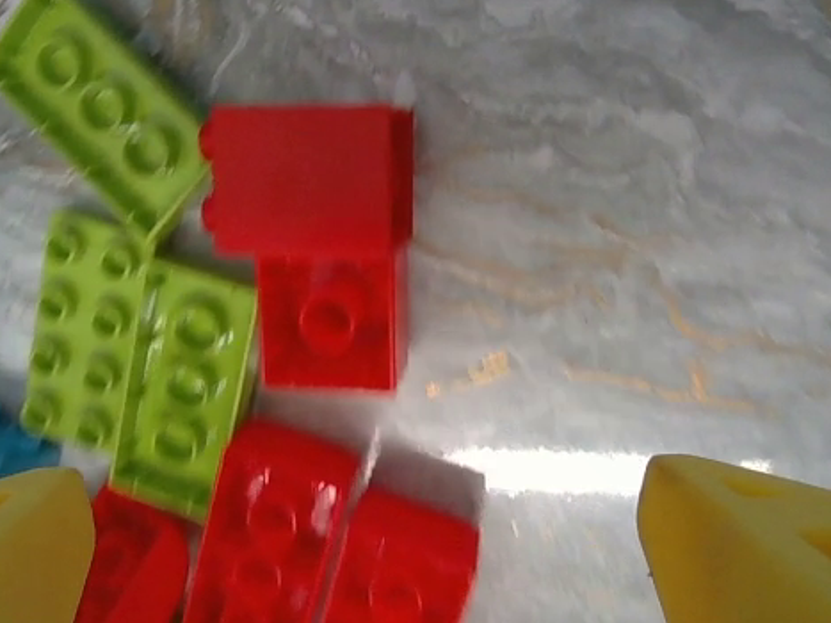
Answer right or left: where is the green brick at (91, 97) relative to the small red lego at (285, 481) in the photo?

left

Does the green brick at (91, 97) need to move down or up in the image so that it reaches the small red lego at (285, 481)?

down

